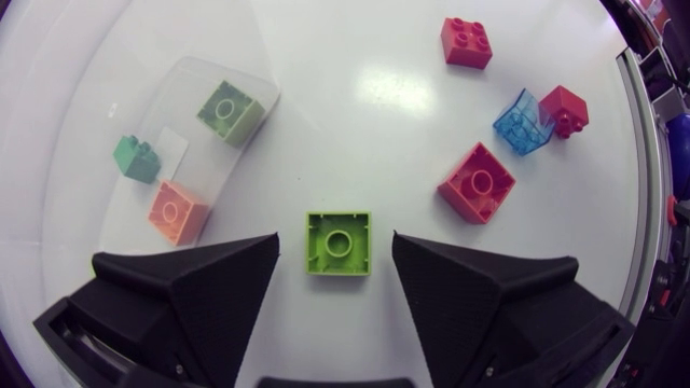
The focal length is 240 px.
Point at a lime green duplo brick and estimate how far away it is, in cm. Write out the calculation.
Location: (339, 231)
Opposite edges: (307, 244), (369, 244)
Apparent span = 369 − 307 = 62 px
Physical span ≈ 3.0 cm
Distance = focal length × physical span / apparent span = 240 × 3.0 / 62 = 11.6 cm
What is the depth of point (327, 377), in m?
0.118
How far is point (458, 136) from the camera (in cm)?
13.9
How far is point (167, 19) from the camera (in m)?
0.213
